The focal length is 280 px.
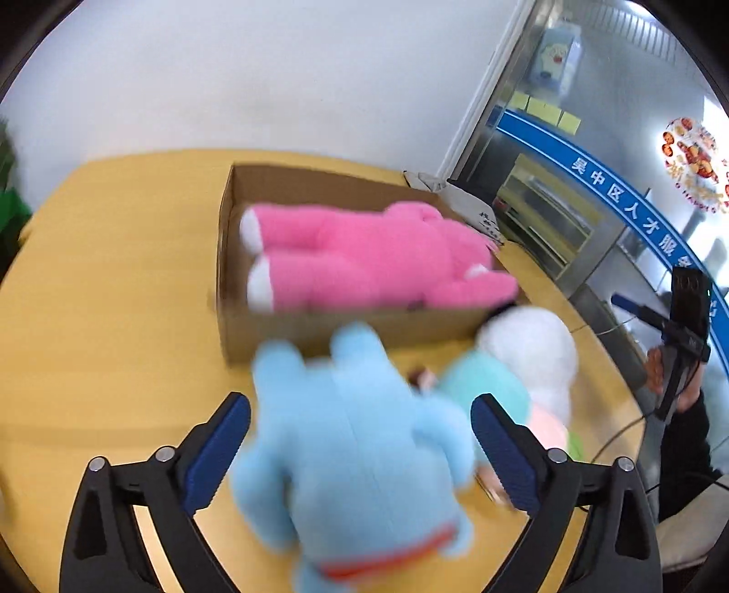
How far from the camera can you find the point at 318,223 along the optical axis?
12.26 inches

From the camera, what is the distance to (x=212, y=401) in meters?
0.228

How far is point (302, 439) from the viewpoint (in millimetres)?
165

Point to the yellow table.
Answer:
[114, 274]

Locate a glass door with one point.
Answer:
[570, 183]

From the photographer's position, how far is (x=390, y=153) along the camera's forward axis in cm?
90.4

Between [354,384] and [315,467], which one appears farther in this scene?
[354,384]

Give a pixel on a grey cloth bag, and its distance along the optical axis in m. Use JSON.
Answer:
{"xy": [465, 201], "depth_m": 0.802}

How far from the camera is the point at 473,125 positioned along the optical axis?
2.908ft

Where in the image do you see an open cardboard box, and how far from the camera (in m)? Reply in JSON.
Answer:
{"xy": [292, 333], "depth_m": 0.242}

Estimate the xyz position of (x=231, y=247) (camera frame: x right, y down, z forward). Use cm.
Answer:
(-18.4, -9.5, 36.7)

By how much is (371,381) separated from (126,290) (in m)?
0.318

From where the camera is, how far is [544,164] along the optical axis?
2.470 feet

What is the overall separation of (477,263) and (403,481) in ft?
0.999

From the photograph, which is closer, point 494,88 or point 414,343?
point 414,343

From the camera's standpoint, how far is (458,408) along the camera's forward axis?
0.683 ft

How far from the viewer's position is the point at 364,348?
0.767ft

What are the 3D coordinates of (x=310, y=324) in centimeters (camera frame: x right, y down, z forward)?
(-4.3, 1.0, 23.9)

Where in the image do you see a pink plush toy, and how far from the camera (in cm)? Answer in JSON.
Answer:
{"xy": [365, 258], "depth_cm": 29.9}

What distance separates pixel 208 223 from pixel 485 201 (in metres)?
1.044

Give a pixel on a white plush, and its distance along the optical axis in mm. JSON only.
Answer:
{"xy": [533, 351], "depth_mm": 283}

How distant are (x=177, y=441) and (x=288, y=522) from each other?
0.121m

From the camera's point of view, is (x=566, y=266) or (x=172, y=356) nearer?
(x=172, y=356)
